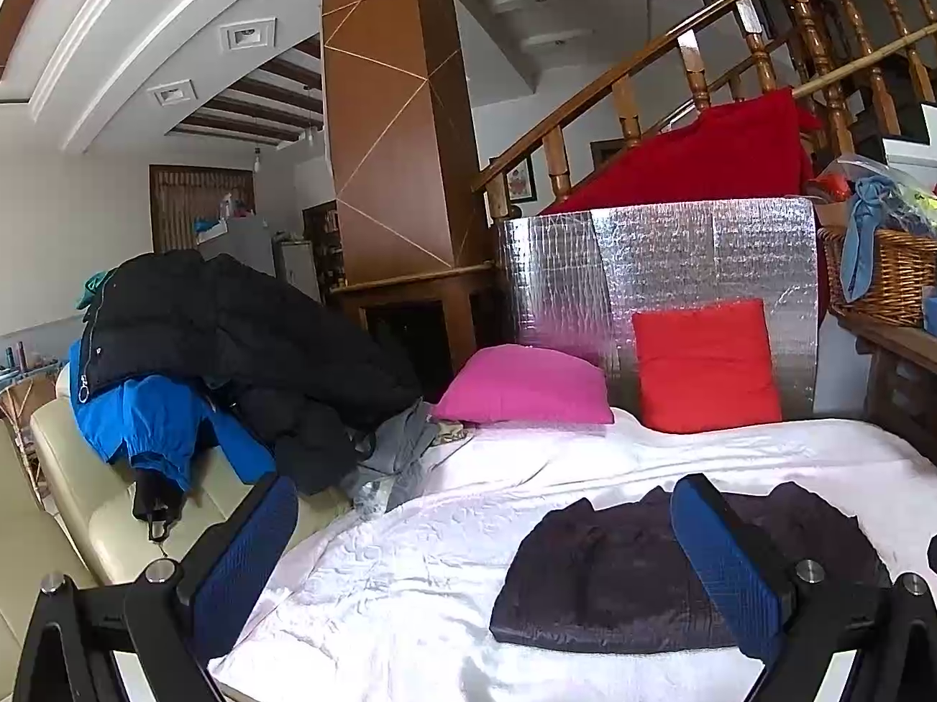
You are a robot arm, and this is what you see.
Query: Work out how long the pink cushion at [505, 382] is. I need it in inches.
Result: 14.1 inches.
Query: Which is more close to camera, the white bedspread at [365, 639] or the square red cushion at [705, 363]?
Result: The white bedspread.
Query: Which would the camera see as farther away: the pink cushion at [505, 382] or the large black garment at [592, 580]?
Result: The pink cushion.
